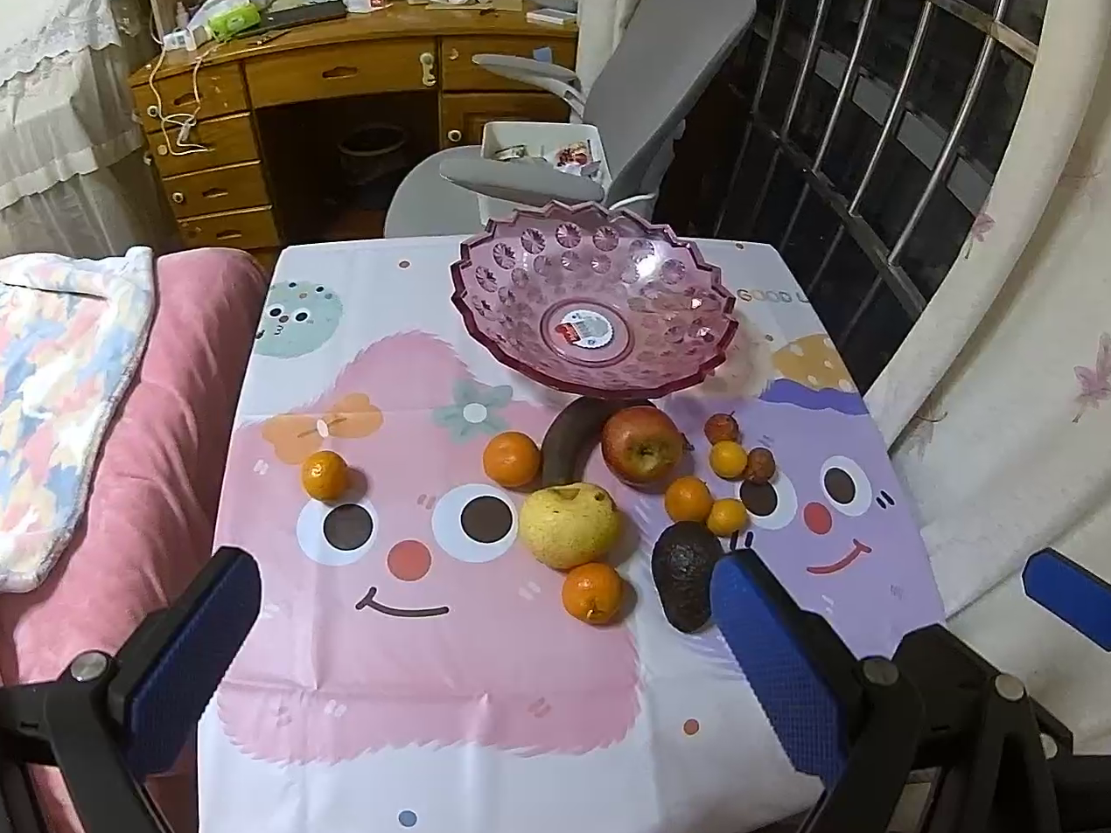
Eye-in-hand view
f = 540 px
Reading this photo right to left, which comes first, the red apple or the small orange mandarin located at 324,469?
the red apple
To slide the red apple until it touches the small orange mandarin located at 324,469, which way, right or left, must the red apple be pushed as seen in the image?
left
